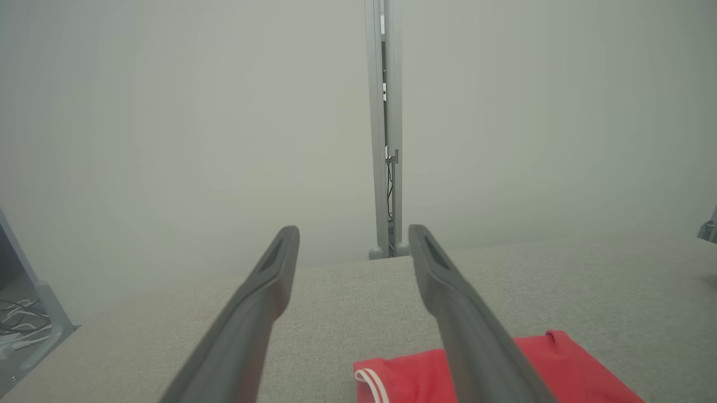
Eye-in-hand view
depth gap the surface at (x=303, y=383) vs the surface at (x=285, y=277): 179 mm
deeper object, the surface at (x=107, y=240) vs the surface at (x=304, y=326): The surface at (x=107, y=240)
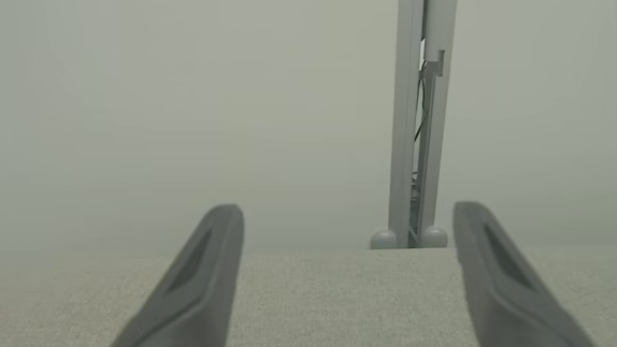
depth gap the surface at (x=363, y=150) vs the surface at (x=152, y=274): 294 mm
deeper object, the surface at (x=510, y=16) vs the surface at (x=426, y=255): The surface at (x=510, y=16)
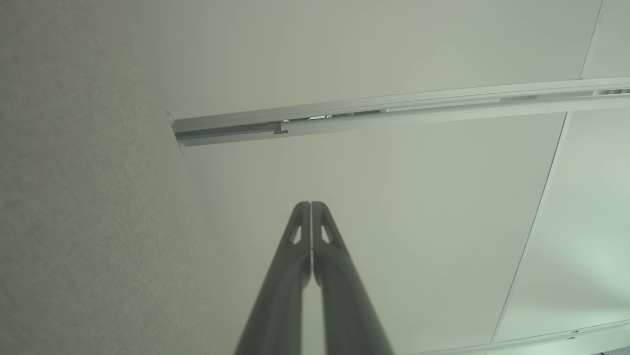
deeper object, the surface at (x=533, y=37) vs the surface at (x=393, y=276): The surface at (x=393, y=276)
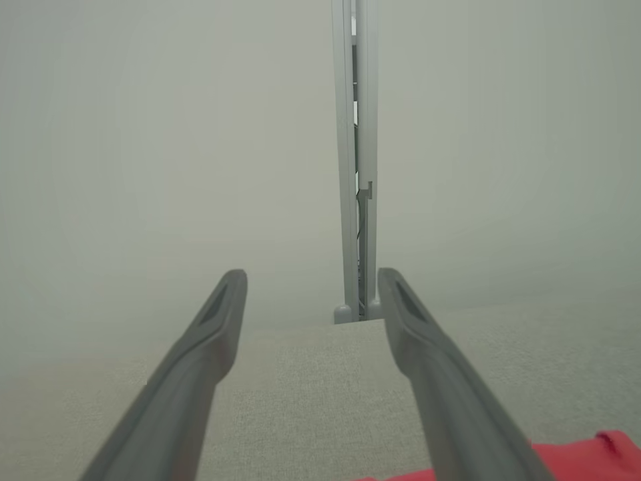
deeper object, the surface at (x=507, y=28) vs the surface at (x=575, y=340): The surface at (x=507, y=28)
